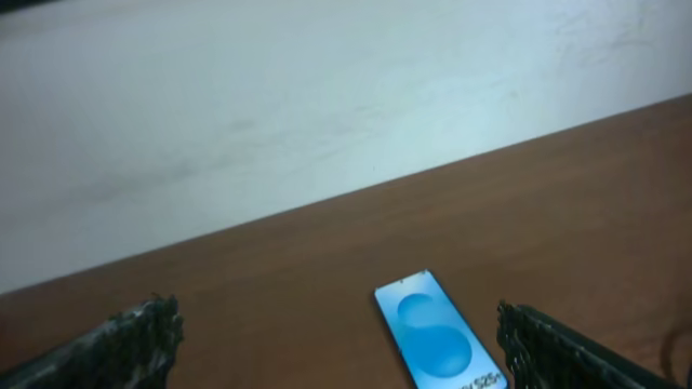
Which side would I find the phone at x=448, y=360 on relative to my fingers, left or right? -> right
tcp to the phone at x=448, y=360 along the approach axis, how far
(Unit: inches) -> 6in
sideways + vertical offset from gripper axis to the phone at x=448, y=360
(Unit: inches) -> right 4in; down 8in
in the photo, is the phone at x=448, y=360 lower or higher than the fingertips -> lower
